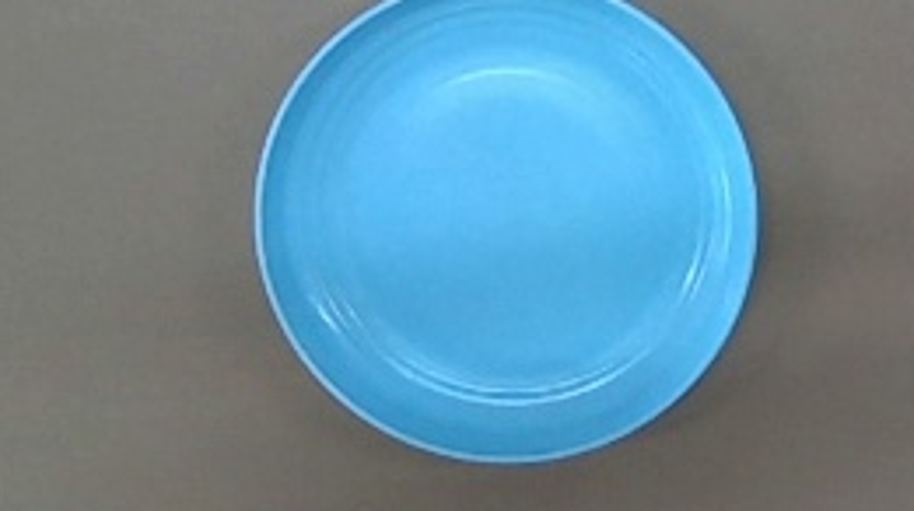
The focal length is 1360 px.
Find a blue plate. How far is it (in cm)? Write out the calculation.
Location: (509, 173)
Edge pixels: (257, 217), (754, 217)
Apparent span = 754 − 257 = 497 px
True span ≈ 19.6 cm
Distance = focal length × true span / apparent span = 1360 × 19.6 / 497 = 53.6 cm
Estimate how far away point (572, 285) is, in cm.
55.7
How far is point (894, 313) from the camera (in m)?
0.570
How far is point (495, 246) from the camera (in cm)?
55.6
